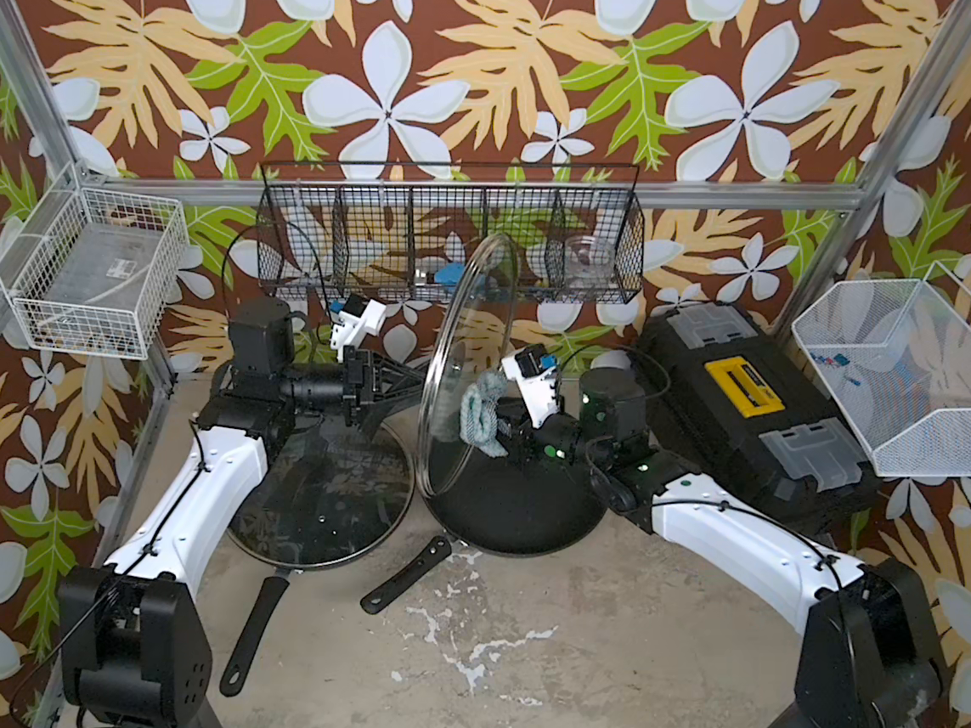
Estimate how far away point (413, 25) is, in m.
0.787
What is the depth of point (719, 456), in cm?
95.9
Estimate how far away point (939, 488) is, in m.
0.819
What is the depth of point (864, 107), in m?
0.875
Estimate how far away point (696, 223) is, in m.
1.016
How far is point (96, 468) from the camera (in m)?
1.030
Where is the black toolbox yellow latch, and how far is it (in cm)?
(775, 432), 90.4 cm
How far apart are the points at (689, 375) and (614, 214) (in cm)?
28.6
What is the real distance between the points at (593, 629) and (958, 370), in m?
0.579
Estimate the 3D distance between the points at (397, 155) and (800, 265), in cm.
71.8
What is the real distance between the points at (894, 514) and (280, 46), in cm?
107.1
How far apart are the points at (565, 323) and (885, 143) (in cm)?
53.0
